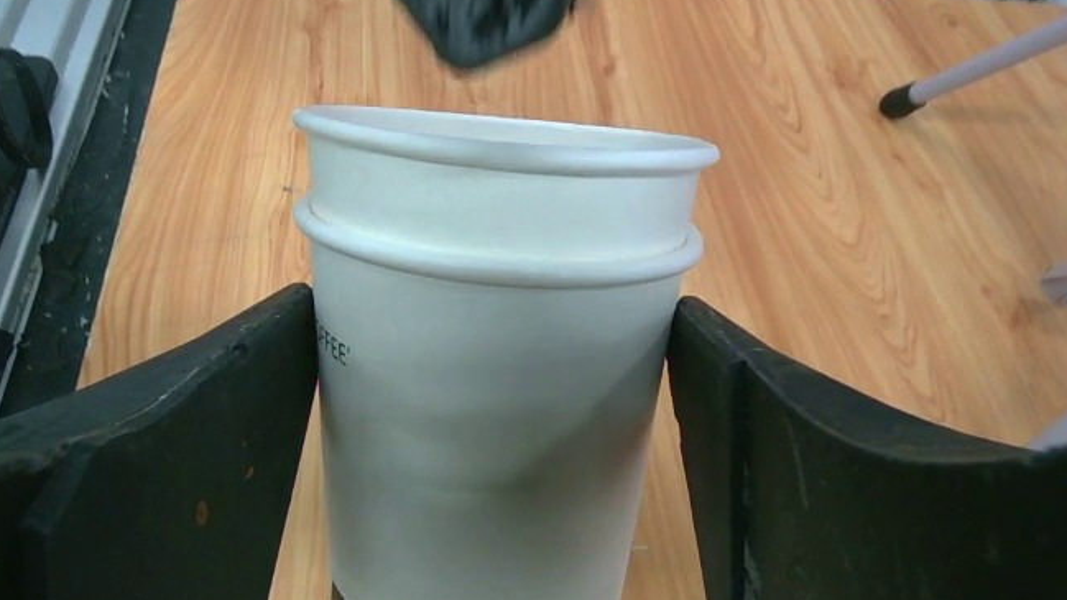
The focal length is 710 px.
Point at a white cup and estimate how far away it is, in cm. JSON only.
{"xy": [474, 184], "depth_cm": 10.4}
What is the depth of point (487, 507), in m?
0.12
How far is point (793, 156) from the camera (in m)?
0.43
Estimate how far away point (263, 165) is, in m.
0.35
